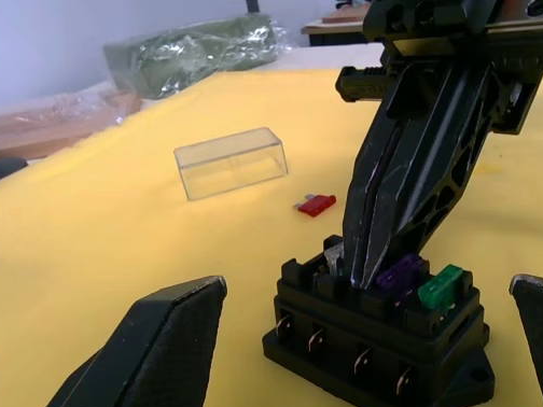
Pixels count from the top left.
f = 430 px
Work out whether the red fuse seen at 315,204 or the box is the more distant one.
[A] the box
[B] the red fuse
B
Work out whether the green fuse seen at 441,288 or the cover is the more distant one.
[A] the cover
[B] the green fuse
A
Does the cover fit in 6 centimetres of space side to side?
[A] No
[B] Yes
B
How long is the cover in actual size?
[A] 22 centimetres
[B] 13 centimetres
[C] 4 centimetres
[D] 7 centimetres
D
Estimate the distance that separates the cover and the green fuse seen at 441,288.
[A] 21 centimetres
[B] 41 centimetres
A
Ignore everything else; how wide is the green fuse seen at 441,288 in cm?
1 centimetre
